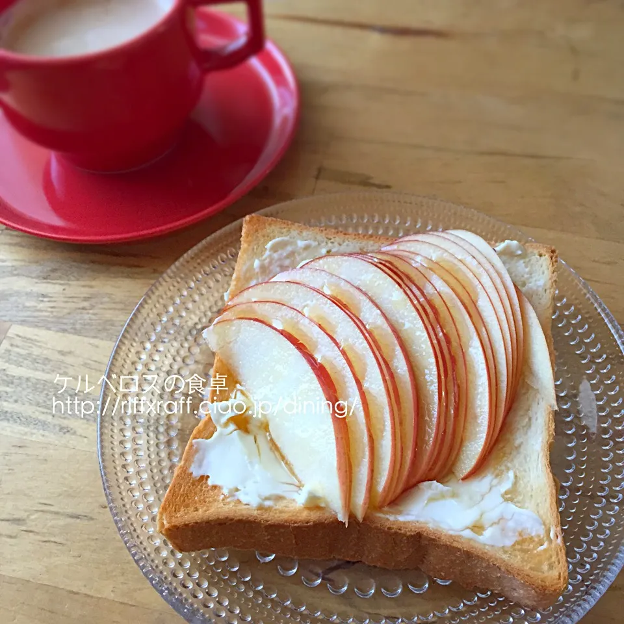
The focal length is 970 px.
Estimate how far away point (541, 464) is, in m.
0.322
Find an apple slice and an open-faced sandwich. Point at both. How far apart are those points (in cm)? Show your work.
Apple slice: at (411, 338), depth: about 32.2 cm
Open-faced sandwich: at (383, 407), depth: about 30.8 cm
Difference across the image: about 2.4 cm
Depth difference = 32.2 - 30.8 = 1.4 cm
Straight-line distance = sqrt(difference across the image^2 + depth difference^2) = sqrt(2.4^2 + 1.4^2) = 2.8 cm
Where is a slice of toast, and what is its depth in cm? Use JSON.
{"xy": [379, 530], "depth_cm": 31.1}
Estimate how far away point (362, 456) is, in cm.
30.7
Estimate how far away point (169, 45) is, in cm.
36.1
